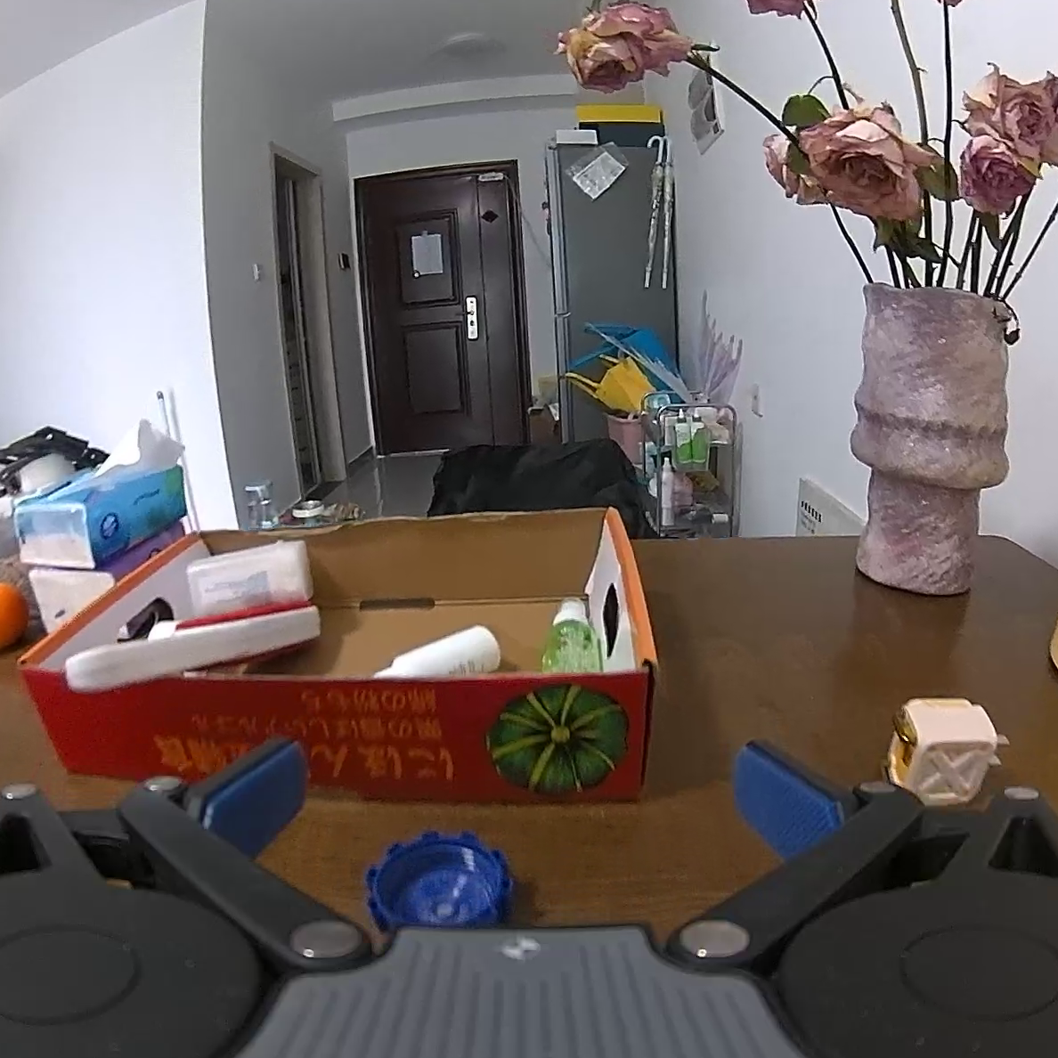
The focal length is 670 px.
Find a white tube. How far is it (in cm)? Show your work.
Position in the image: (445, 655)
Endpoints: (390, 663), (499, 646)
Size in the image = sqrt((499 - 390)**2 + (663 - 646)**2) = 110 px
Physical size ~ 6.5 cm
Depth = focal length * physical size / size in the image = 670 * 6.5 / 110 = 39.6 cm
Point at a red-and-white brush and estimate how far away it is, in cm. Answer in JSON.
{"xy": [200, 646], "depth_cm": 29.8}
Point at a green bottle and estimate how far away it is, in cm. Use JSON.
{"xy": [572, 637], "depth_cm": 36.8}
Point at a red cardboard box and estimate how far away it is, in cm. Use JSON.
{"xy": [361, 739], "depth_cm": 27.8}
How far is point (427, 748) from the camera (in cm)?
27.7
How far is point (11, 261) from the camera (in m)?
2.188
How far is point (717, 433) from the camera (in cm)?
191.4
